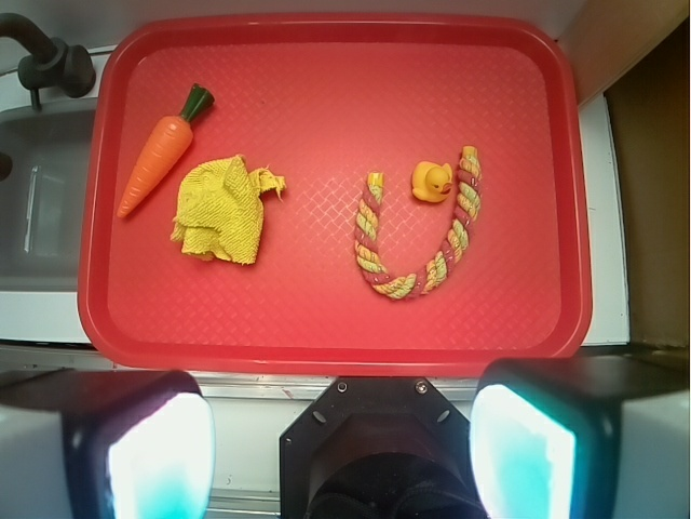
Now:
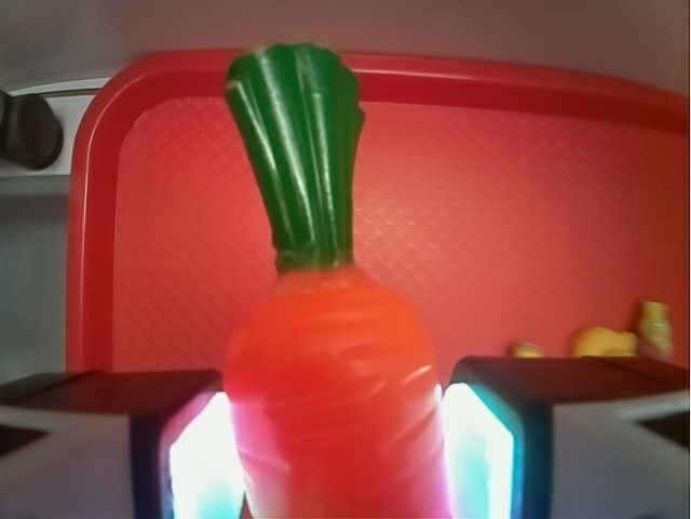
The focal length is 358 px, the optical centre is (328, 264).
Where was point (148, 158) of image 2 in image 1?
[144, 83]
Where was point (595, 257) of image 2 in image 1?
[424, 123]
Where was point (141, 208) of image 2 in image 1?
[139, 111]
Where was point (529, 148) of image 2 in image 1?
[373, 59]
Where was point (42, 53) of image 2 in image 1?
[86, 27]
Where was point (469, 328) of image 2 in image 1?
[339, 170]
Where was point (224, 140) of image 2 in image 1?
[187, 69]
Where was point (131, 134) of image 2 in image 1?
[135, 71]
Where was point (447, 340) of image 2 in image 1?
[325, 178]
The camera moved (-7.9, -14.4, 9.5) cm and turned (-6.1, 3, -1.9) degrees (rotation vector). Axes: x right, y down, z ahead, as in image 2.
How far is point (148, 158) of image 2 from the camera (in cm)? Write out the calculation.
Same point in image 1: (144, 83)
Lens distortion: too large to triangulate
Depth ≈ 18.6 cm
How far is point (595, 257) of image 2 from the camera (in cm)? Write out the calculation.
Same point in image 1: (424, 123)
Lens distortion: too large to triangulate
Depth ≈ 19.1 cm
